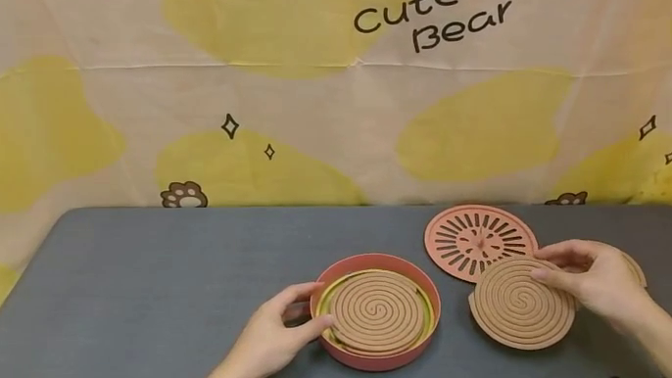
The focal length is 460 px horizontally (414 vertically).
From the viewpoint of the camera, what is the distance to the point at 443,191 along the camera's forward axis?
0.755 m

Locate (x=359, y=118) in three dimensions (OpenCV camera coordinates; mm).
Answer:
(34, -113, 665)

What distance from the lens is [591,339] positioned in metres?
0.554

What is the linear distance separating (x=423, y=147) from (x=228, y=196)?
33.0cm

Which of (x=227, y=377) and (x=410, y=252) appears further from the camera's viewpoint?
(x=410, y=252)

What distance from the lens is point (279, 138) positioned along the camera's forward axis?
69.0 cm

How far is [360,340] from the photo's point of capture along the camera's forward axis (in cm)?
55.6

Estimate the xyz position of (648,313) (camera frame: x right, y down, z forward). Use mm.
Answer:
(311, 138, 447)

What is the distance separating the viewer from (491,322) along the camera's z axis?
0.552 meters

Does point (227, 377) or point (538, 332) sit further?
point (538, 332)

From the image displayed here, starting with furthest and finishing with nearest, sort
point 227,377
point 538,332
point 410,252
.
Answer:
point 410,252 → point 538,332 → point 227,377

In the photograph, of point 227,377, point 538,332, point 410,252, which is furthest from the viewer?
point 410,252

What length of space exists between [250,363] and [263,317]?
6.0cm

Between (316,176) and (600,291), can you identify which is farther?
(316,176)

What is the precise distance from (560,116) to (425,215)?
0.268 m

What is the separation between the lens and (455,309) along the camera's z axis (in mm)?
603

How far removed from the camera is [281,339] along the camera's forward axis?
493 millimetres

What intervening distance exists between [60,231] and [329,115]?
0.468 metres

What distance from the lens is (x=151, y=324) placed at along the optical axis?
61.5 centimetres

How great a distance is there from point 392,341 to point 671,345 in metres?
0.284

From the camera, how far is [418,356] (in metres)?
0.552

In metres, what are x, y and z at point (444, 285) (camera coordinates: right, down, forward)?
(0.152, 0.149, 0.638)

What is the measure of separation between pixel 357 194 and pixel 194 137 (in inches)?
10.75
